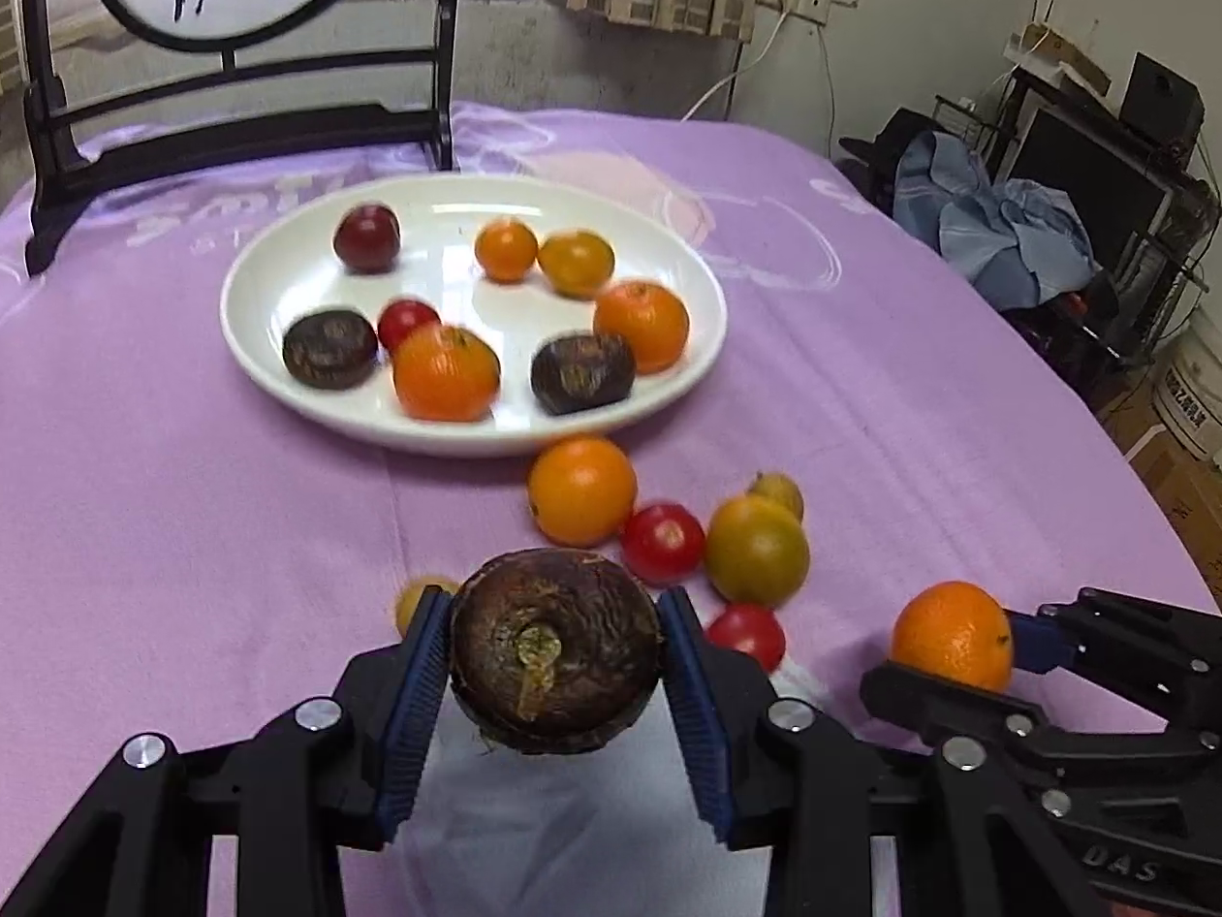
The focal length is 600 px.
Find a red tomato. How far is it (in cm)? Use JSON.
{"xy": [660, 542], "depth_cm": 19.9}
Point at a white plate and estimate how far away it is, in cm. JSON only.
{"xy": [289, 274], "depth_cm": 30.0}
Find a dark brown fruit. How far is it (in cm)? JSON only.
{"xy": [558, 642], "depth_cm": 10.6}
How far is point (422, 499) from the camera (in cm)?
22.6
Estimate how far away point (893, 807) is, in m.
0.06
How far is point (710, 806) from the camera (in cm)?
7.4
